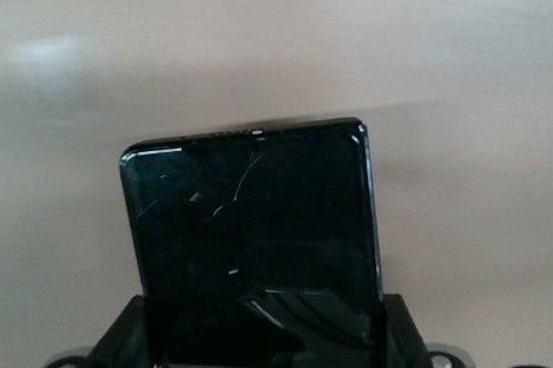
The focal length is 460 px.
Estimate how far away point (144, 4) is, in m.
0.15
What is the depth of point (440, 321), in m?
0.18
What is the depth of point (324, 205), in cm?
12.7
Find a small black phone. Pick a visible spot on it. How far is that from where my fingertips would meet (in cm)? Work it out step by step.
Where the fingertips would meet: pixel (269, 310), depth: about 16.4 cm
Small black phone: pixel (254, 221), depth: about 12.9 cm
Forward = object depth - fingertip depth = 12.9 - 16.4 = -3.5 cm
Right of the fingertips: about -0.2 cm
Down from the fingertips: about -3.9 cm
Total distance = sqrt(forward^2 + right^2 + down^2) = sqrt((-3.5)^2 + (-0.2)^2 + (-3.9)^2) = 5.2 cm
